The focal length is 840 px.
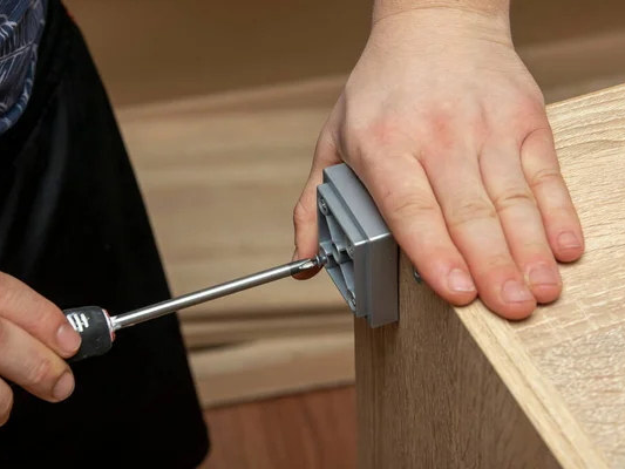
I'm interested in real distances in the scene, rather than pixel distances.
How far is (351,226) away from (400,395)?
0.32ft

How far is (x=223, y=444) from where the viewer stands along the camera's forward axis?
1077 millimetres

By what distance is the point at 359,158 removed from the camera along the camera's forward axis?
393mm

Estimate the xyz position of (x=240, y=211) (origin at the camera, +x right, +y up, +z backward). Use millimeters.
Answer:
(-86, 28, -1009)

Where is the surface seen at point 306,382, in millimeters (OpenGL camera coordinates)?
(-8, -195, -1101)

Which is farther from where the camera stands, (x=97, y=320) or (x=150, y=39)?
(x=150, y=39)

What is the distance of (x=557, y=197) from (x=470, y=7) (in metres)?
0.15

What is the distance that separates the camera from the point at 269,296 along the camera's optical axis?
39.7 inches

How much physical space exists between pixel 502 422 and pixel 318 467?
0.78 m

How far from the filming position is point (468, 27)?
45 cm

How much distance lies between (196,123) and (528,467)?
742 millimetres

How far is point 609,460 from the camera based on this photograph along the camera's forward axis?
269mm

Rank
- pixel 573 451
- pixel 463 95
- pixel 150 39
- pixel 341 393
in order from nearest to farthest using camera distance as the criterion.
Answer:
pixel 573 451 → pixel 463 95 → pixel 150 39 → pixel 341 393

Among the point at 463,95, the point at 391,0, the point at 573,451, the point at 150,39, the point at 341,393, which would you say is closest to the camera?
the point at 573,451

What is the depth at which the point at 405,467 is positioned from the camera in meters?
0.43

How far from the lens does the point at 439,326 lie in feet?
1.12

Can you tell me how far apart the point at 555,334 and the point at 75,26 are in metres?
0.49

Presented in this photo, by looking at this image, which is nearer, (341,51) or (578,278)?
(578,278)

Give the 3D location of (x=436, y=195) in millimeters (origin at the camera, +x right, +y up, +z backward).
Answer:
(54, 17, -364)

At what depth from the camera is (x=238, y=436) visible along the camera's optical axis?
108cm

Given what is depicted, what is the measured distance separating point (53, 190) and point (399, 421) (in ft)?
1.15

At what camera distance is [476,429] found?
1.08 feet

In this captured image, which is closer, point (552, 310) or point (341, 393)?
point (552, 310)
